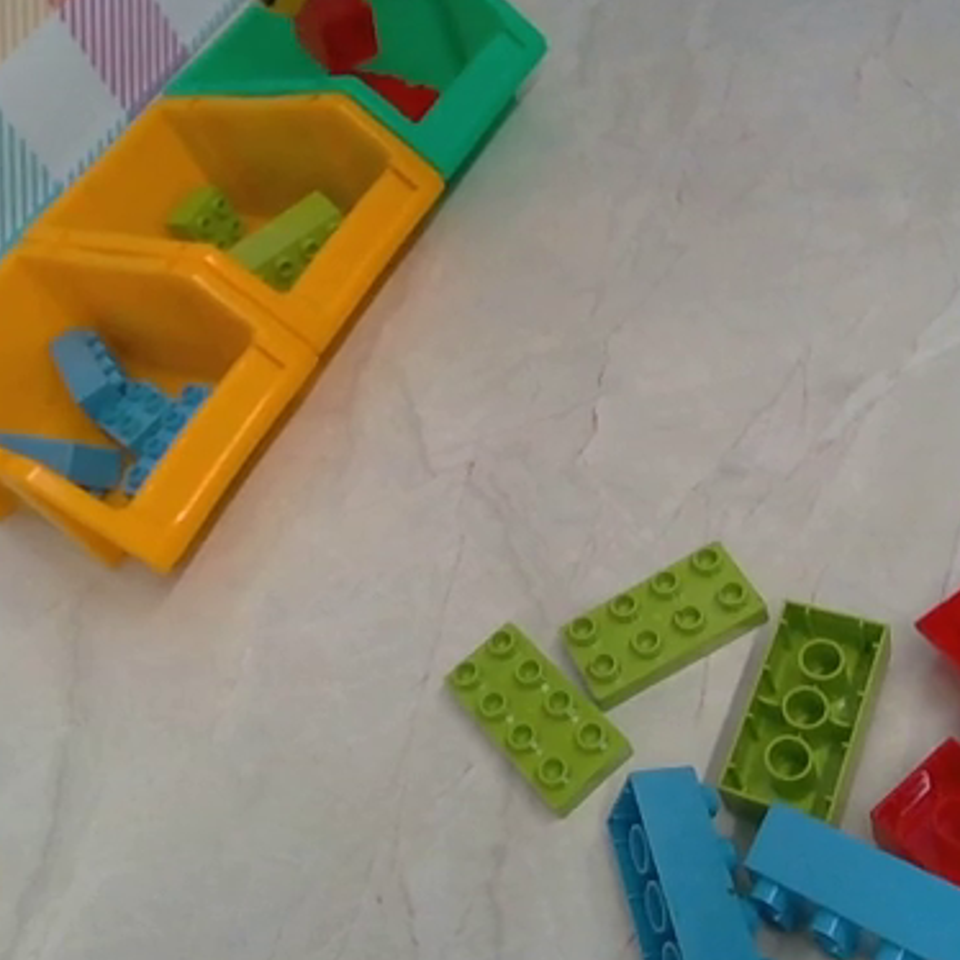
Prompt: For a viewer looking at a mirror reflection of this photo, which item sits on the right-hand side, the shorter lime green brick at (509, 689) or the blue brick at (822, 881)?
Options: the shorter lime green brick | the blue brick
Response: the shorter lime green brick

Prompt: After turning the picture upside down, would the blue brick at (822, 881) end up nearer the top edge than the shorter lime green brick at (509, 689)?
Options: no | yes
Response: yes

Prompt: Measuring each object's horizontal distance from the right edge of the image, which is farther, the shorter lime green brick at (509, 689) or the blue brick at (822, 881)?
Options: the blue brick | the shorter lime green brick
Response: the shorter lime green brick

